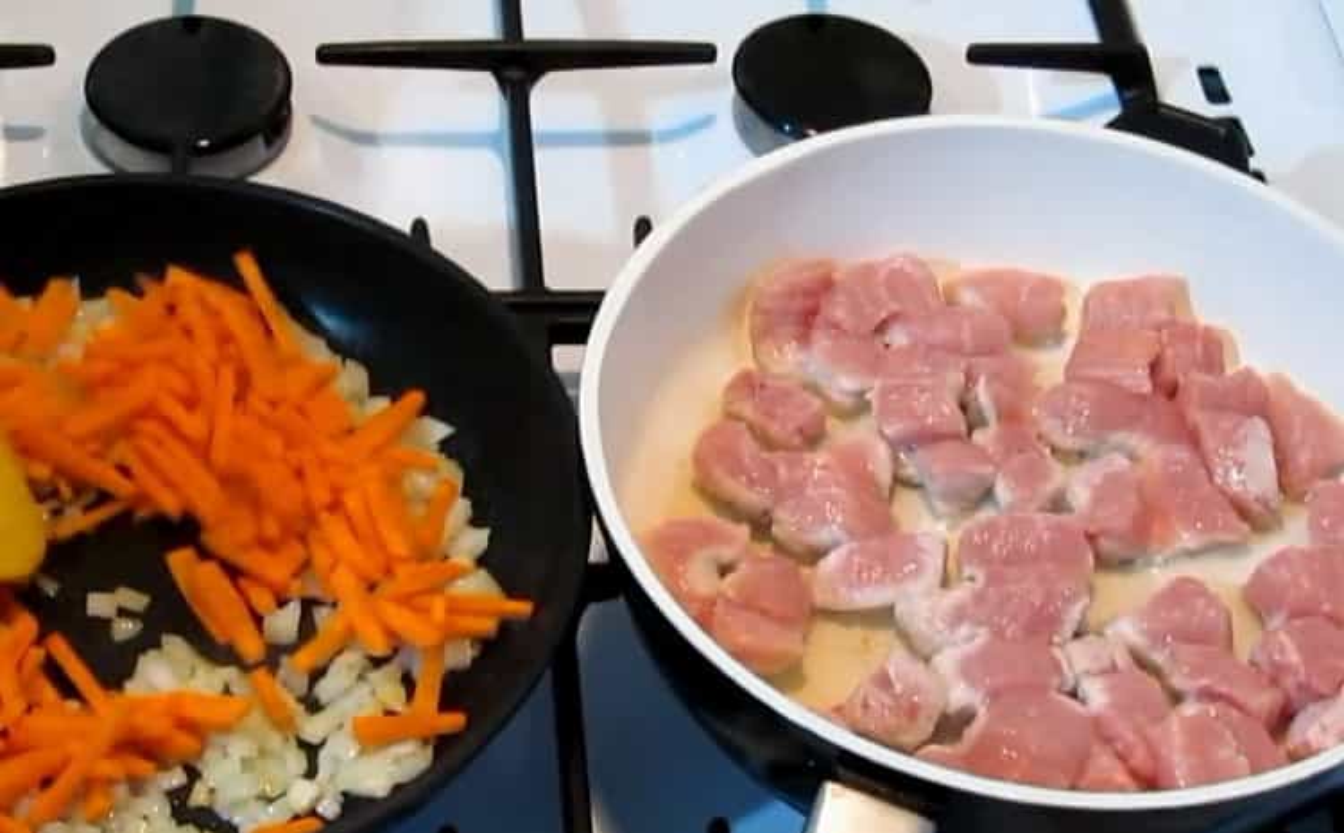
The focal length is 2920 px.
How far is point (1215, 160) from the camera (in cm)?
104.4
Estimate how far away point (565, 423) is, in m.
0.926
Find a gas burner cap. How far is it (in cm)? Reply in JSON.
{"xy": [189, 97], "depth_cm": 103.1}
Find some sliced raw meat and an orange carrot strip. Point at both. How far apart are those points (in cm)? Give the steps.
Sliced raw meat: at (993, 611), depth: about 91.7 cm
Orange carrot strip: at (74, 461), depth: about 91.1 cm
Offset across the image: about 29.1 cm
Depth offset = 91.7 - 91.1 = 0.6 cm
Distance = sqrt(offset across the image^2 + depth offset^2) = sqrt(29.1^2 + 0.6^2) = 29.1 cm
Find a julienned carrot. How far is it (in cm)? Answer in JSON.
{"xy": [405, 726], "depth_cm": 86.0}
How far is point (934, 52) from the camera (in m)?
1.128
